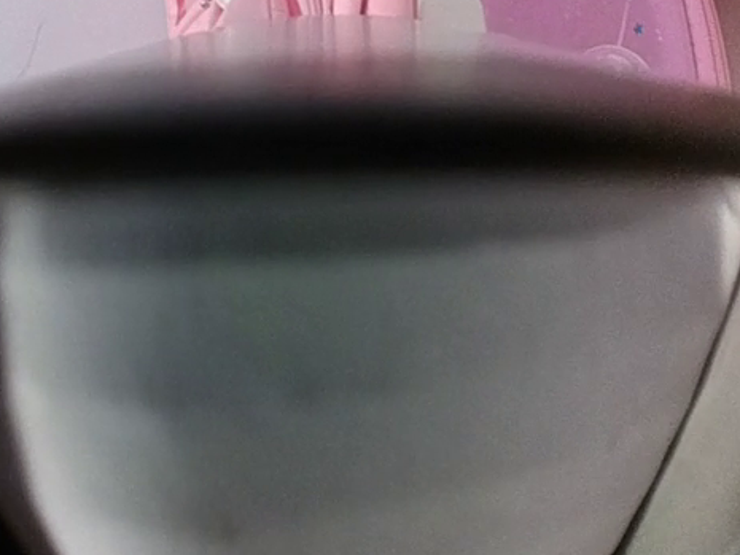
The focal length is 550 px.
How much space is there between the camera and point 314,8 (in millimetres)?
320

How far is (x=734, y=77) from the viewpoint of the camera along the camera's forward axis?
14.0 cm

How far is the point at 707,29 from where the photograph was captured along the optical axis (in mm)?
137

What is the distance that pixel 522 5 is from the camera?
0.19 m

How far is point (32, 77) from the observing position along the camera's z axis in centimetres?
59.2

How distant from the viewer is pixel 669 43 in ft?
0.46

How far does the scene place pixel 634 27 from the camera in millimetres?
149

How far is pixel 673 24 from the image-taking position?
0.459 ft

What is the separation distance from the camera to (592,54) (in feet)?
0.54
